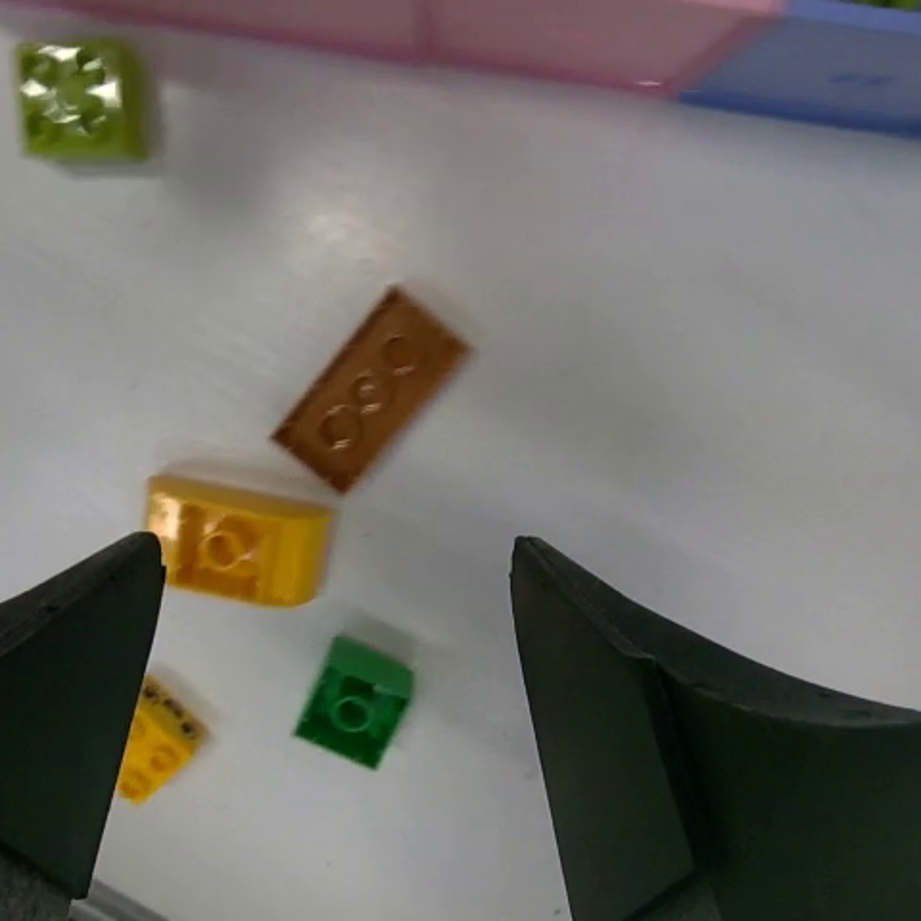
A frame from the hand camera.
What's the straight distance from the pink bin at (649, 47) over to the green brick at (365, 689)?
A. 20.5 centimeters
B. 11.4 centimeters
A. 20.5 centimeters
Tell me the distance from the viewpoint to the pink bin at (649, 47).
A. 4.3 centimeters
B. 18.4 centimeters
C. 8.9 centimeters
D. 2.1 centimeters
B. 18.4 centimeters
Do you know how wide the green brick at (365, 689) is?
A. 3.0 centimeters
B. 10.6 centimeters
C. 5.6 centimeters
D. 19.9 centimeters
A. 3.0 centimeters
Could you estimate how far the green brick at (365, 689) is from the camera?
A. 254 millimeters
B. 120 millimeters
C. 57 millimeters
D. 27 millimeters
A. 254 millimeters
